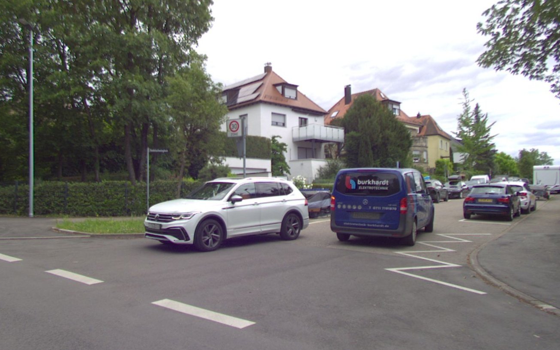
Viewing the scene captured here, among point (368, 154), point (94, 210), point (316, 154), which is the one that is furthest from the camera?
point (316, 154)

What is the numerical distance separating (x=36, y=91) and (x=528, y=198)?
22856 millimetres

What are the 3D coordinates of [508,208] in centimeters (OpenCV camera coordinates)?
(851, 122, 1687)

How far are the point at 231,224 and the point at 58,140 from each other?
51.1 ft

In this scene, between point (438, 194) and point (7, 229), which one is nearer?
point (438, 194)

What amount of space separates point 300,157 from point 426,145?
67.3 ft

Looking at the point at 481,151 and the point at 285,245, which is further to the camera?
the point at 481,151

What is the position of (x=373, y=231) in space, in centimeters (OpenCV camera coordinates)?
(206, 121, 969)

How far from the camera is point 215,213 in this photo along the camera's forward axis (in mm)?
9359

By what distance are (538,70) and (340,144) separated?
110 feet

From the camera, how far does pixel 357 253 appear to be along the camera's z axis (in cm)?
941

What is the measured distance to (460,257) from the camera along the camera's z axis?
359 inches

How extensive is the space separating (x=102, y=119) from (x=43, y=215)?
23.4 ft

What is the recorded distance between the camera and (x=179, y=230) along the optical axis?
29.3 feet

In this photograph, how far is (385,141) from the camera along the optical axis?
140 ft

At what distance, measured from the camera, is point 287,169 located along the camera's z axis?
37.1 m

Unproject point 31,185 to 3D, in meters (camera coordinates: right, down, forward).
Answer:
(-12.70, 0.53, 20.81)

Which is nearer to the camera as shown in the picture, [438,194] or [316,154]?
[438,194]

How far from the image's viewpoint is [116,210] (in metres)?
18.0

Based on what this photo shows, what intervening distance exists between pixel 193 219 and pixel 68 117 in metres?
13.9

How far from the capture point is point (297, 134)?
41140mm

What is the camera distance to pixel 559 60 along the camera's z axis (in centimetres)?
905

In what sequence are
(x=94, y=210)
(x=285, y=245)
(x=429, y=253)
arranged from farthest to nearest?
1. (x=94, y=210)
2. (x=285, y=245)
3. (x=429, y=253)
